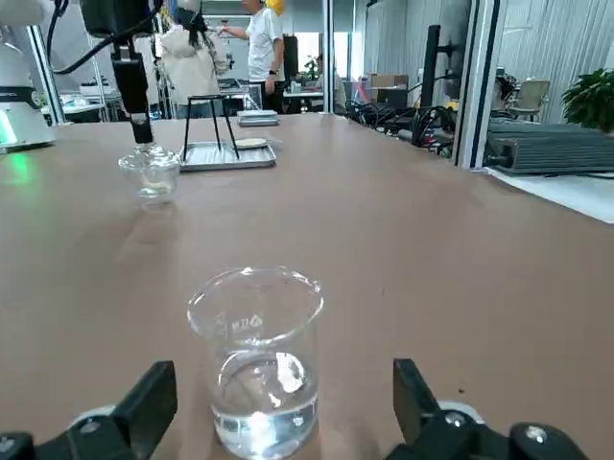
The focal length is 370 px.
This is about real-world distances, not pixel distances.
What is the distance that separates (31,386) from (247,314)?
13.4 centimetres

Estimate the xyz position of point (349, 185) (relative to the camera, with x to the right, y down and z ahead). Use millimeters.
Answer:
(66, -73, 589)

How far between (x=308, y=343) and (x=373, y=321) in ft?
0.316

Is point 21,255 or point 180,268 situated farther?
point 21,255

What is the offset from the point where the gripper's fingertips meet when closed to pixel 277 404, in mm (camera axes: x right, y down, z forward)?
(-5, 24, 12)

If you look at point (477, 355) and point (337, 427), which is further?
point (477, 355)

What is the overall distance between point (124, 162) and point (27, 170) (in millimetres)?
403

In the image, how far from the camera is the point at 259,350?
6.00 inches

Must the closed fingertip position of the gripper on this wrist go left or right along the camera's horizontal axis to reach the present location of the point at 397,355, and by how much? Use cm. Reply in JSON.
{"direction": "right", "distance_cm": 6.4}

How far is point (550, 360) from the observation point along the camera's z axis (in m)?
0.225

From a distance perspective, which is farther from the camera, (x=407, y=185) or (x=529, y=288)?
(x=407, y=185)

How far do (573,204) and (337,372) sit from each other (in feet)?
1.555

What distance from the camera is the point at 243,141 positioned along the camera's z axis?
913mm

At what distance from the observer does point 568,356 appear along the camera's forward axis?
0.227 meters

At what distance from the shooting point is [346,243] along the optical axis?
15.16 inches

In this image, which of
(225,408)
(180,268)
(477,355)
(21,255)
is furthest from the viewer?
(21,255)

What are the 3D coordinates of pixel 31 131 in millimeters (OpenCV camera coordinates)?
(-709, -256, 942)

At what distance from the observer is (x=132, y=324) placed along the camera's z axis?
0.864 feet

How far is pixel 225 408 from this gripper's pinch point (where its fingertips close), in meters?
0.040

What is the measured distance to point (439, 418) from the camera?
0.316ft

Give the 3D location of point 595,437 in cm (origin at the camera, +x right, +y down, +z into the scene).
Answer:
(13.7, 9.8, 17.7)

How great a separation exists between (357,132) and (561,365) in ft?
3.273

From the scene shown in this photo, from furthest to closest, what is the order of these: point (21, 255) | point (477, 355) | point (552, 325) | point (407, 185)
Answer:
point (407, 185) → point (21, 255) → point (552, 325) → point (477, 355)

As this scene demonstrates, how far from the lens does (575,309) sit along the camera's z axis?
274 mm

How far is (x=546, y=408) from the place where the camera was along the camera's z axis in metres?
0.192

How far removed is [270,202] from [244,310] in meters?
0.336

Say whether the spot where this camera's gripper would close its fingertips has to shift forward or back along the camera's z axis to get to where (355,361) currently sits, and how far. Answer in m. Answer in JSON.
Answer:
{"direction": "forward", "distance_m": 0.071}
